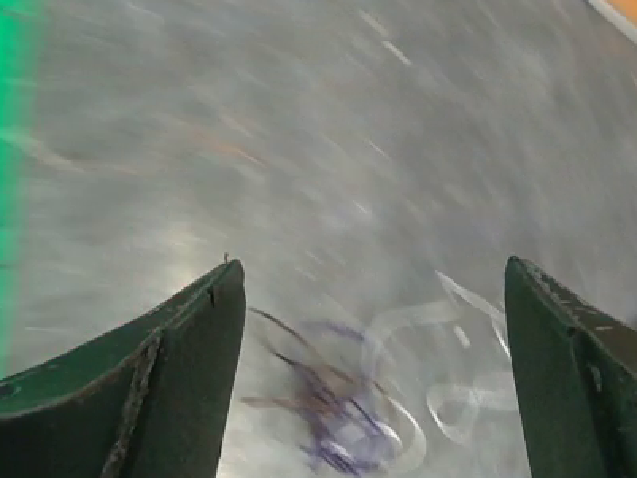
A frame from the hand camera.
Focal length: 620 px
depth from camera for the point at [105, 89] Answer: That's 13 inches.
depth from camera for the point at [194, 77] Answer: That's 13 inches.
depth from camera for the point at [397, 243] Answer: That's 16 inches.
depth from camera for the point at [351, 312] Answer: That's 16 inches.
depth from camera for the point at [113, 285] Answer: That's 13 inches.
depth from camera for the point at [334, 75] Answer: That's 15 inches.
